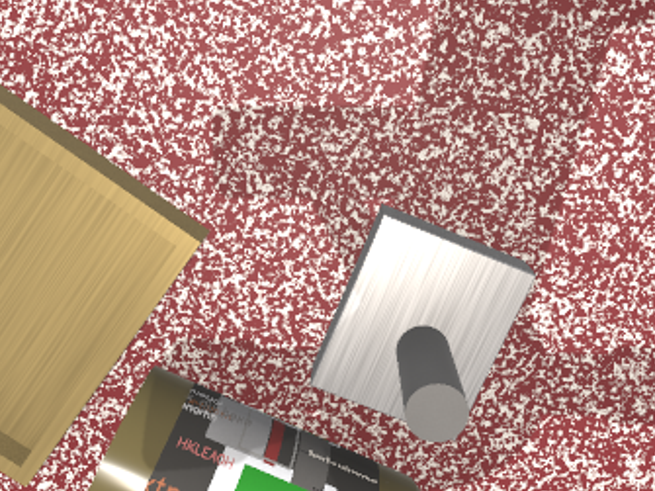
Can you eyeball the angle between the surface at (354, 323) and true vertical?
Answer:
About 90 degrees
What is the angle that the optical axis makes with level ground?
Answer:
About 74 degrees
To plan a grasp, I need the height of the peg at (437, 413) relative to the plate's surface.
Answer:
About 0.044 m
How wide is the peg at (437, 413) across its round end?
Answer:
About 0.018 m
